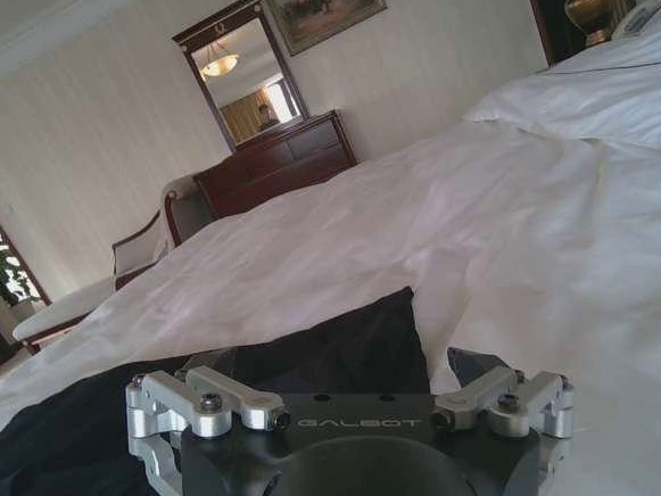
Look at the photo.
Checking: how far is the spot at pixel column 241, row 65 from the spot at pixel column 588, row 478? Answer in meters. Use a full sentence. Measured in 3D, the distance from the spot at pixel column 241, row 65 to the spot at pixel column 588, row 478 is 3.71m.
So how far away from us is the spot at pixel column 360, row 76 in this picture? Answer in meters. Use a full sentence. From where the picture was taken, the spot at pixel column 360, row 76 is about 3.48m away.
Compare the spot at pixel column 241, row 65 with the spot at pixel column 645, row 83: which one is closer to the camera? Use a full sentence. Between the spot at pixel column 241, row 65 and the spot at pixel column 645, row 83, the lens is nearest to the spot at pixel column 645, row 83.
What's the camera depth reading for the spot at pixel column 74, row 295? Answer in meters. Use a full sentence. Judging by eye, the spot at pixel column 74, row 295 is 3.93m from the camera.
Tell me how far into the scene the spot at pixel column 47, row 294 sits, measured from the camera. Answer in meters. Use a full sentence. The depth of the spot at pixel column 47, row 294 is 4.24m.
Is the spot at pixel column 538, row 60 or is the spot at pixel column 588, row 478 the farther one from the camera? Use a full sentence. Comparing the spot at pixel column 588, row 478 and the spot at pixel column 538, row 60, the more distant object is the spot at pixel column 538, row 60.
